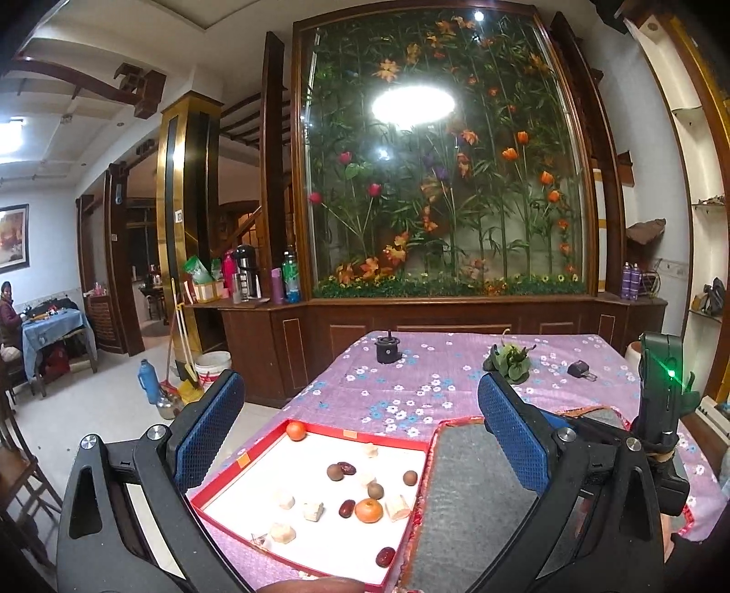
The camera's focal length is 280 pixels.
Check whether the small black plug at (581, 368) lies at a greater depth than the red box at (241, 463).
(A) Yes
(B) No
(A)
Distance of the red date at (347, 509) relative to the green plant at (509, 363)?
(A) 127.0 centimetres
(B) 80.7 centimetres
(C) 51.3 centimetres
(C)
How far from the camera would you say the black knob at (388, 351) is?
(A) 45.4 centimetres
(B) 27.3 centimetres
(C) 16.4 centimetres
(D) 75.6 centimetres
(D)
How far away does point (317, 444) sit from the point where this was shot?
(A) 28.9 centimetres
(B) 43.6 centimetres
(B)
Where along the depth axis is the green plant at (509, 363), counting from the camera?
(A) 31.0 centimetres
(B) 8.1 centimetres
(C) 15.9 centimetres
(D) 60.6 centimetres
(D)
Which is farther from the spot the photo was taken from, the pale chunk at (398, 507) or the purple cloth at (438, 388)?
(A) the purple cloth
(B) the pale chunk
(A)
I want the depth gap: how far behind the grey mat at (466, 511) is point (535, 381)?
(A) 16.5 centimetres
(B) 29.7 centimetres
(B)
